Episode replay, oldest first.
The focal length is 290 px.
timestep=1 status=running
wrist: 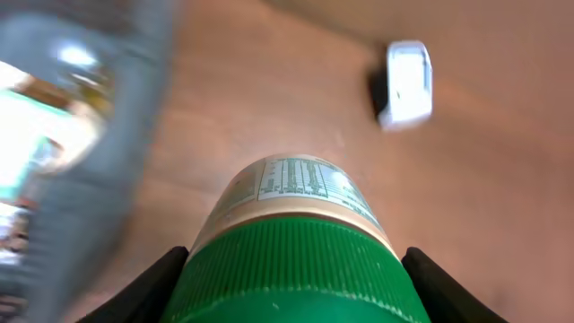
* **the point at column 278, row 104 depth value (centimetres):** 54.1
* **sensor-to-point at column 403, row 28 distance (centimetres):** 58.3
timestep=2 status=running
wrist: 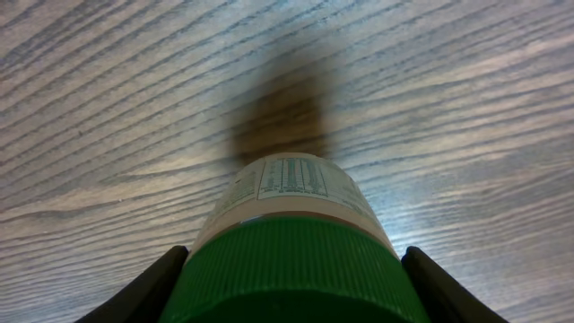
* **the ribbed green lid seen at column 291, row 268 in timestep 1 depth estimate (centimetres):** 5.8
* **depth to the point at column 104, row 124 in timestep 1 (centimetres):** 42.2
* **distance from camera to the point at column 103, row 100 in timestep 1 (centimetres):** 42.7
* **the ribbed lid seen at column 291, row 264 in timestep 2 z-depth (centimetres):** 5.9
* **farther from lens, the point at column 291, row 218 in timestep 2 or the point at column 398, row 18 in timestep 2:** point at column 398, row 18 in timestep 2
